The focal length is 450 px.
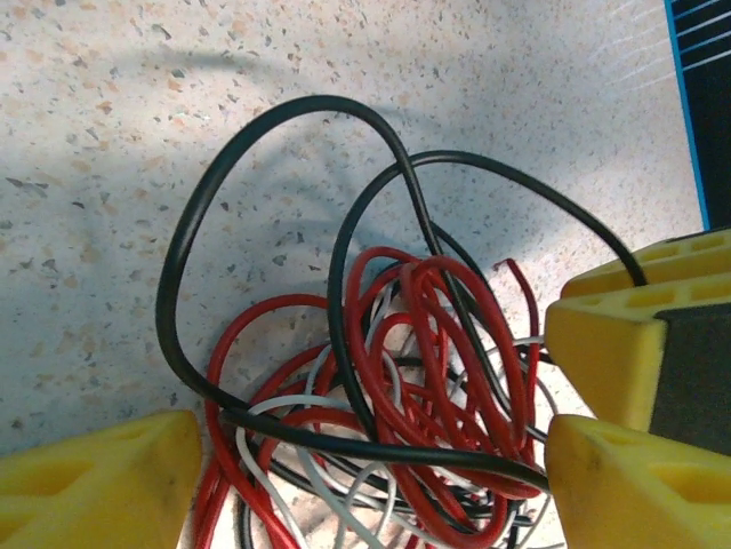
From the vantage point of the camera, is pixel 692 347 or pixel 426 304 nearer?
pixel 692 347

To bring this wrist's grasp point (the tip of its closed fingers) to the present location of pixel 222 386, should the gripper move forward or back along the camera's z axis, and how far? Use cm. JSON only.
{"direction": "forward", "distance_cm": 2.0}

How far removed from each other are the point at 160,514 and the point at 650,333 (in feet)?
0.325

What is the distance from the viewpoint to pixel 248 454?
0.345ft

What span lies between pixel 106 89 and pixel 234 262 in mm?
50

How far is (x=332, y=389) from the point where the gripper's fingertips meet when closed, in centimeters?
4.0

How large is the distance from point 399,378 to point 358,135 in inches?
3.20

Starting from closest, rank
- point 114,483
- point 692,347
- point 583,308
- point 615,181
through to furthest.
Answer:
point 114,483 → point 692,347 → point 583,308 → point 615,181

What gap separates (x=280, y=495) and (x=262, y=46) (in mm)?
128

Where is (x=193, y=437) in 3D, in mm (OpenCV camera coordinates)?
(-34, 32, 87)

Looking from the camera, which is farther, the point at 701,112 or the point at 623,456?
the point at 701,112

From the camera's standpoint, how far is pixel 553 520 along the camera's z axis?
208 millimetres

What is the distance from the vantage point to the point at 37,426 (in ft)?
0.288

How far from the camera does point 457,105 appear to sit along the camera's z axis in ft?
0.627

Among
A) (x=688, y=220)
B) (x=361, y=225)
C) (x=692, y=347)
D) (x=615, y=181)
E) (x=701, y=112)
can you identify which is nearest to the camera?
(x=692, y=347)

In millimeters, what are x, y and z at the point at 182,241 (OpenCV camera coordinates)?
(-32, -6, 77)

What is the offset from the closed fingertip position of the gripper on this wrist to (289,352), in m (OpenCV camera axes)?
(-0.023, -0.012, 0.033)

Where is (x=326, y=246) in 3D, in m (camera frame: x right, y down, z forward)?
(-0.012, -0.009, 0.139)

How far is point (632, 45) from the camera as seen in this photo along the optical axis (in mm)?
354

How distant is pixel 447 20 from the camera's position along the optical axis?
0.192 metres

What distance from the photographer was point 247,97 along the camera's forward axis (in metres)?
0.125

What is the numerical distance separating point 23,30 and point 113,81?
0.058 feet

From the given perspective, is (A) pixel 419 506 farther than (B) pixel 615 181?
No

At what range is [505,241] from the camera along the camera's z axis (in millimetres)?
205

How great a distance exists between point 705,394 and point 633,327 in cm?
1.8

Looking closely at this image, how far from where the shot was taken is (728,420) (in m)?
0.088

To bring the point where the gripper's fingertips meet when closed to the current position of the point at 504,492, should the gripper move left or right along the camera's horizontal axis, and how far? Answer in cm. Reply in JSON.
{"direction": "right", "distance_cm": 3.0}
